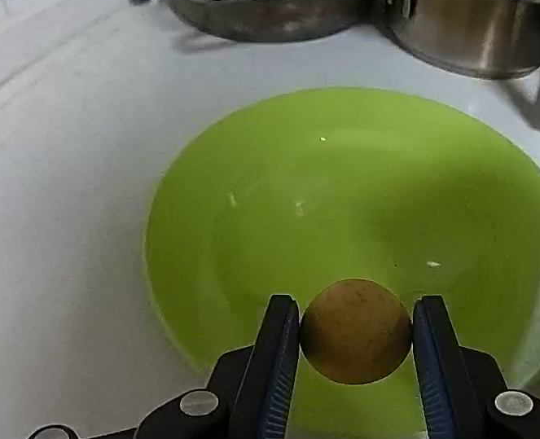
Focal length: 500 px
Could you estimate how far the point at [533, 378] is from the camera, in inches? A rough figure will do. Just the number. 7
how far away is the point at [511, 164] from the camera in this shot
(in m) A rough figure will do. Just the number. 0.27
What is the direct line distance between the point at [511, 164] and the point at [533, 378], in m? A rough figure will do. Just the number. 0.14
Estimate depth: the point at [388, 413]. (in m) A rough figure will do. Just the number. 0.18
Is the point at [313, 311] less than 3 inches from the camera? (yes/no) No
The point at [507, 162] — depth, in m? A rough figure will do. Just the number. 0.27
